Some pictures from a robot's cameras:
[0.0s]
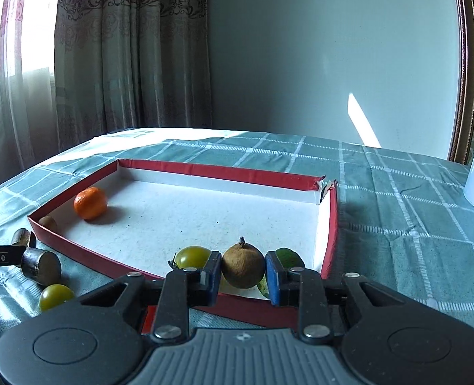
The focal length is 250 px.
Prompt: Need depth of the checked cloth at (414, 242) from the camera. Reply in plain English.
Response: The camera sees the checked cloth at (414, 242) at a depth of 0.223 m.

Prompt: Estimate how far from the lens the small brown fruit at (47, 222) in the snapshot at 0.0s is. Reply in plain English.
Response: The estimated depth of the small brown fruit at (47, 222) in the snapshot at 0.0s from the camera is 0.231 m.

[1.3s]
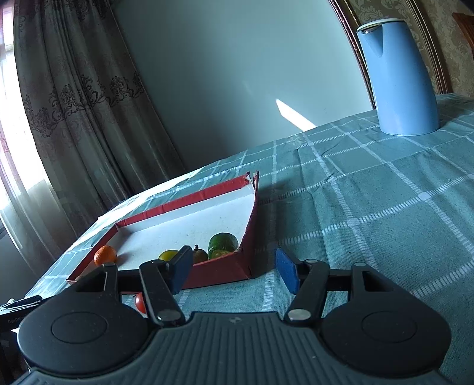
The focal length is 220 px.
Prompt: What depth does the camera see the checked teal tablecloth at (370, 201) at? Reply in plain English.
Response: The camera sees the checked teal tablecloth at (370, 201) at a depth of 0.214 m.

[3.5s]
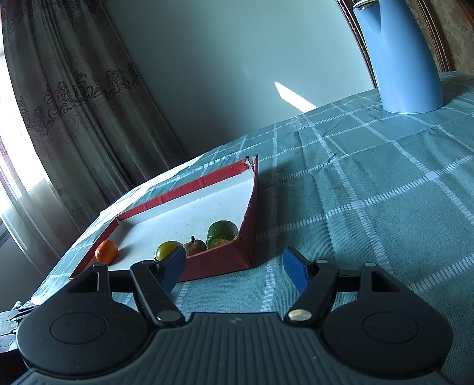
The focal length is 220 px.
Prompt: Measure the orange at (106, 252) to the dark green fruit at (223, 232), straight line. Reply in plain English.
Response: A string stretched from the orange at (106, 252) to the dark green fruit at (223, 232) would measure 0.236 m.

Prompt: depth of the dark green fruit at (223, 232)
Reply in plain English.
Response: The distance from the camera to the dark green fruit at (223, 232) is 0.210 m.

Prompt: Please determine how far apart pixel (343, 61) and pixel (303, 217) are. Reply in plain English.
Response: Measured point to point, pixel (343, 61) and pixel (303, 217) are 0.925 m apart.

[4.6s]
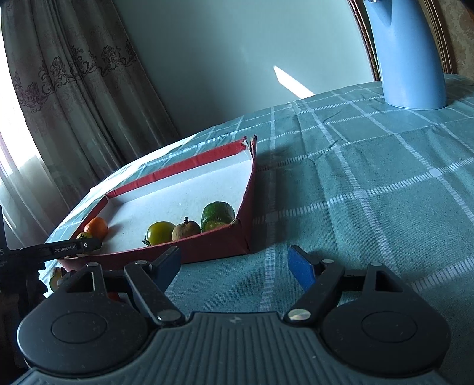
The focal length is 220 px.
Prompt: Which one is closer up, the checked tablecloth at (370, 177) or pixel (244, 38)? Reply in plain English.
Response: Of the two, the checked tablecloth at (370, 177) and pixel (244, 38), the one nearest the camera is the checked tablecloth at (370, 177).

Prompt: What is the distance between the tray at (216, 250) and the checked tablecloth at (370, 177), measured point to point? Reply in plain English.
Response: Straight-line distance, the tray at (216, 250) to the checked tablecloth at (370, 177): 0.165 m.

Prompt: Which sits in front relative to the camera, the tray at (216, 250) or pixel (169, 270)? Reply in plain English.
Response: In this photo, of the tray at (216, 250) and pixel (169, 270), the one closer to the camera is pixel (169, 270).

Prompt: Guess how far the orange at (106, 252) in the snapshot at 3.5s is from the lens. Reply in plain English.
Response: The orange at (106, 252) in the snapshot at 3.5s has a depth from the camera of 0.315 m.

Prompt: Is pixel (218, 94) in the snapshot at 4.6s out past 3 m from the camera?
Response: no

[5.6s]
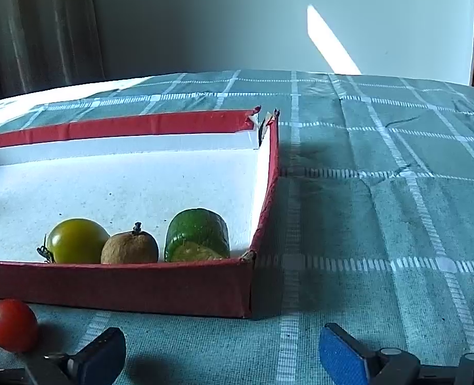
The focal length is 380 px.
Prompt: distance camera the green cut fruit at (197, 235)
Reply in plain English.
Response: The camera's distance to the green cut fruit at (197, 235) comes out to 0.182 m.

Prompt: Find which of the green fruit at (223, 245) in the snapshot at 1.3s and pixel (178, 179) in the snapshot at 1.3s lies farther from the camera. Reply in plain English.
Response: Out of the green fruit at (223, 245) in the snapshot at 1.3s and pixel (178, 179) in the snapshot at 1.3s, the one further from the camera is pixel (178, 179) in the snapshot at 1.3s.

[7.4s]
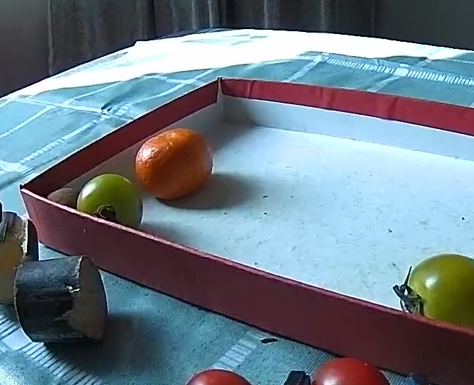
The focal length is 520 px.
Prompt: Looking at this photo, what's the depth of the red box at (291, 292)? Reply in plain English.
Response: From the look of it, the red box at (291, 292) is 0.174 m from the camera.

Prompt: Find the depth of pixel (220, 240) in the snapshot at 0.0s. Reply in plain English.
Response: In camera coordinates, pixel (220, 240) in the snapshot at 0.0s has a depth of 0.247 m.

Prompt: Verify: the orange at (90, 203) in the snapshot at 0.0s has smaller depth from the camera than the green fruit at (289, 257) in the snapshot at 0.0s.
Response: no

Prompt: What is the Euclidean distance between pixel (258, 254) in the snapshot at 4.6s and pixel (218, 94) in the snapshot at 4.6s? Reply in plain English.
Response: The estimated distance from pixel (218, 94) in the snapshot at 4.6s to pixel (258, 254) in the snapshot at 4.6s is 1.145 m.

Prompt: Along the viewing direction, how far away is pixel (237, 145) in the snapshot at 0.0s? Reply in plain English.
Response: From the lens, pixel (237, 145) in the snapshot at 0.0s is about 0.536 m away.

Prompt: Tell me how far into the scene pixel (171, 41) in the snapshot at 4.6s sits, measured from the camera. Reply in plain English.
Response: The distance from the camera to pixel (171, 41) in the snapshot at 4.6s is 1.012 m.

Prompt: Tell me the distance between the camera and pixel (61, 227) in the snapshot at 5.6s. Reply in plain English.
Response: Along the camera's viewing axis, pixel (61, 227) in the snapshot at 5.6s is 0.189 m out.

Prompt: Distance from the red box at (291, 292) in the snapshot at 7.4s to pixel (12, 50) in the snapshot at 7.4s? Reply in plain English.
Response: distance from pixel (12, 50) in the snapshot at 7.4s to the red box at (291, 292) in the snapshot at 7.4s is roughly 0.917 m

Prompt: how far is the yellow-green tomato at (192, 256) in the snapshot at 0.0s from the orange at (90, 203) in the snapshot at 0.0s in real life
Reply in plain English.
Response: distance from the orange at (90, 203) in the snapshot at 0.0s to the yellow-green tomato at (192, 256) in the snapshot at 0.0s is roughly 0.166 m

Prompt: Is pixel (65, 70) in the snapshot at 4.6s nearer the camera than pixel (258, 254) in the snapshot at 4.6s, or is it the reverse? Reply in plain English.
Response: Comparing pixel (65, 70) in the snapshot at 4.6s with pixel (258, 254) in the snapshot at 4.6s, the nearer to the camera is pixel (258, 254) in the snapshot at 4.6s.

